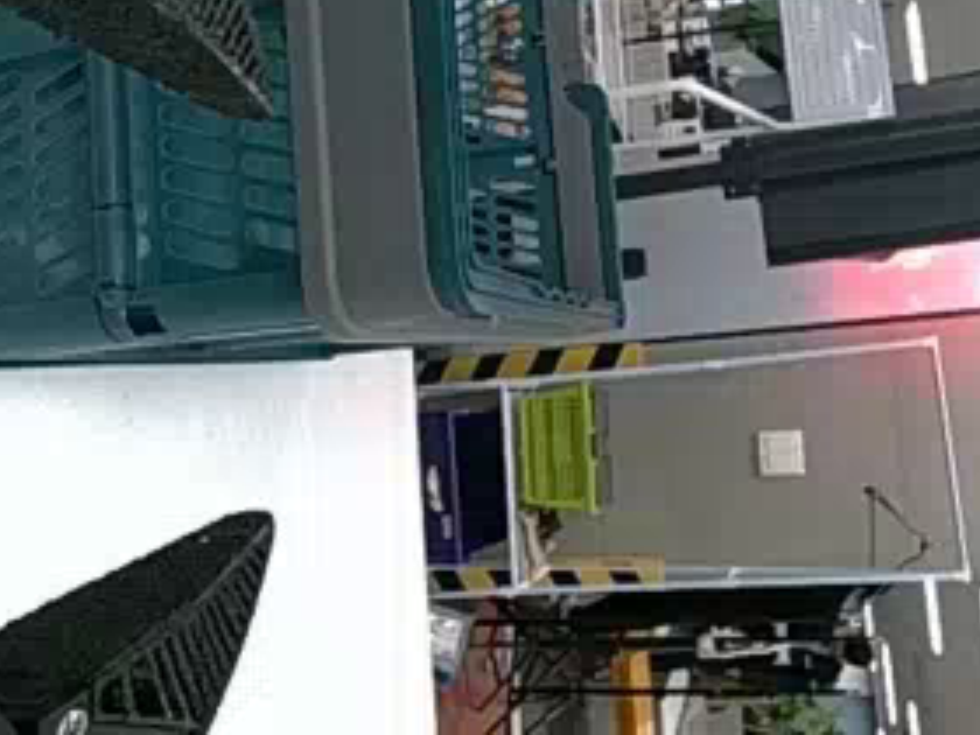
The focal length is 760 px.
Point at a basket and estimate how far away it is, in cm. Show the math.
Location: (554, 414)
Edges: (553, 391), (560, 510)
Span in pixels = sqrt((560 - 553)**2 + (510 - 391)**2) = 119 px
Real span ~ 31.1 cm
Depth = focal length * real span / span in pixels = 760 * 31.1 / 119 = 198.6 cm
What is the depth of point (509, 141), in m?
0.56
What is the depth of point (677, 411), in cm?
227.3
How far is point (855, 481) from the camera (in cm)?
212.5
